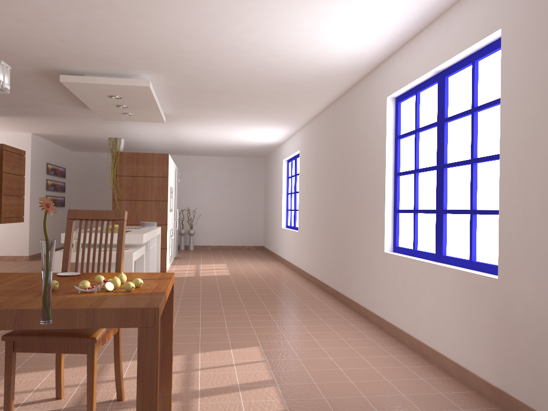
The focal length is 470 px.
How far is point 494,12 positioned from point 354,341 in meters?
2.61

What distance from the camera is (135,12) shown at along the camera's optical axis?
345 cm

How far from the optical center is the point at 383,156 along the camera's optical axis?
4.45 m

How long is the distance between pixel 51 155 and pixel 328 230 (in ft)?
23.6

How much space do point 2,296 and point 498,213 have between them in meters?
2.61

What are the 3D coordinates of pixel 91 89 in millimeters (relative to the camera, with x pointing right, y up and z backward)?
(-1982, 1266, -5162)

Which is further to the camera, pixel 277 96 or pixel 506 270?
pixel 277 96

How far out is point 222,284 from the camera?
6762 mm

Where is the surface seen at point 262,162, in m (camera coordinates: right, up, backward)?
(-0.31, 1.16, -12.98)

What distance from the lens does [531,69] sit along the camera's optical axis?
246 centimetres

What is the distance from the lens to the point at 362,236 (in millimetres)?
5002

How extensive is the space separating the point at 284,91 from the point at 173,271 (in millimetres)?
3924

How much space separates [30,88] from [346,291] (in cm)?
450

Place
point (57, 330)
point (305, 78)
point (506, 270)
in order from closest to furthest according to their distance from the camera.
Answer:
point (57, 330) → point (506, 270) → point (305, 78)

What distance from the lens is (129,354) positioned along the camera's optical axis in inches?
137

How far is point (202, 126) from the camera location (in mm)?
8178

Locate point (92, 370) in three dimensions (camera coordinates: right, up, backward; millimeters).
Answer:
(-831, -757, -2176)

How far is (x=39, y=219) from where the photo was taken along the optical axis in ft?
32.4

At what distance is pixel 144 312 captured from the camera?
1.61m

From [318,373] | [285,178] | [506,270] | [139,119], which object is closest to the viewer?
[506,270]

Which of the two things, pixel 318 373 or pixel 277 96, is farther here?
pixel 277 96

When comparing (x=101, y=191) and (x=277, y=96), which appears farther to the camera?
(x=101, y=191)

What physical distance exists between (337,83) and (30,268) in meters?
6.13
